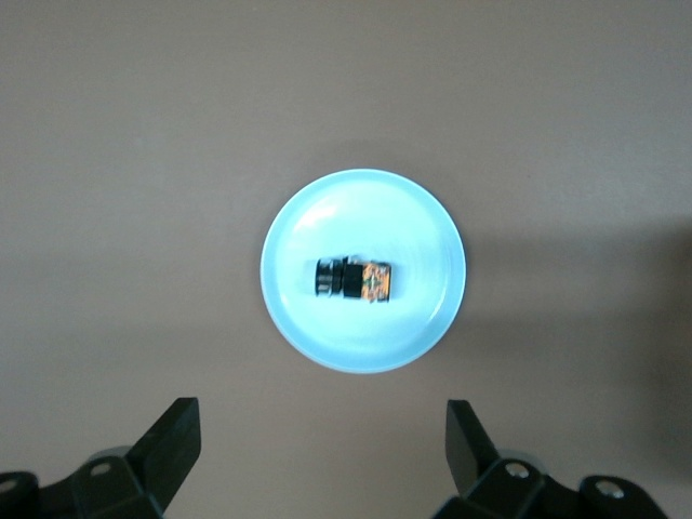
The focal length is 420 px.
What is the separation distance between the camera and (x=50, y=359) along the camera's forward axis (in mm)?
428

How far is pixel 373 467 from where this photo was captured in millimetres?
416

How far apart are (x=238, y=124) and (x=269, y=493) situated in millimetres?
368

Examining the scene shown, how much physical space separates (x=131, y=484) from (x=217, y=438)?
1.183 ft

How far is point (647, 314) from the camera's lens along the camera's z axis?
38.4cm

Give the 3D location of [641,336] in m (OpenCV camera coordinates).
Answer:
(0.272, 0.068, 0.386)

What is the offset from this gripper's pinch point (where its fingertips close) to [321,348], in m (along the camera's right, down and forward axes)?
(-0.016, 0.018, 0.233)

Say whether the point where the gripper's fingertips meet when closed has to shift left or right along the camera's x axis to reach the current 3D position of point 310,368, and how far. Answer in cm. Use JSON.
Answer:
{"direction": "left", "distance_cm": 2.8}

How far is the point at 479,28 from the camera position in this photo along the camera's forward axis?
36.9 centimetres

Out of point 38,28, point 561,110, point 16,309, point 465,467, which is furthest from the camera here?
point 16,309

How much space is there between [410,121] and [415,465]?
0.33 m

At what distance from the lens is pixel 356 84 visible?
38.1 cm

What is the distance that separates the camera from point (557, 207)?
38.0 centimetres

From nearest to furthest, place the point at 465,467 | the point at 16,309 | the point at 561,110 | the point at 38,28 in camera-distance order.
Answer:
1. the point at 465,467
2. the point at 561,110
3. the point at 38,28
4. the point at 16,309

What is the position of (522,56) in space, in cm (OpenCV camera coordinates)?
(15.4, -18.4, 36.9)

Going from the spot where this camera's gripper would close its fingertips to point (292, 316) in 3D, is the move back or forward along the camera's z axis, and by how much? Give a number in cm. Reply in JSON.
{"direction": "forward", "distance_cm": 23.4}

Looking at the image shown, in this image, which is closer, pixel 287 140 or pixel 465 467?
pixel 465 467

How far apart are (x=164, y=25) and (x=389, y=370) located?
38.9 cm

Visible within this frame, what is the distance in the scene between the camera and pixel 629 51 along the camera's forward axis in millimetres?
363

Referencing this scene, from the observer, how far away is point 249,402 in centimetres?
41.8

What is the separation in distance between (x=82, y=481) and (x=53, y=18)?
0.46 metres

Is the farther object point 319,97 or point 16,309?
point 16,309

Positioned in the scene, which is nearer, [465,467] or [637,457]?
[465,467]

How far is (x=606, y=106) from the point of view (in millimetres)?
368

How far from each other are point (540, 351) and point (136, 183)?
16.50 inches

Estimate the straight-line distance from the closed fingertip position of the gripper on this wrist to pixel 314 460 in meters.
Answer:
0.29

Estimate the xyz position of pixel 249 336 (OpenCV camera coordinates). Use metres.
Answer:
(-0.099, 0.071, 0.412)
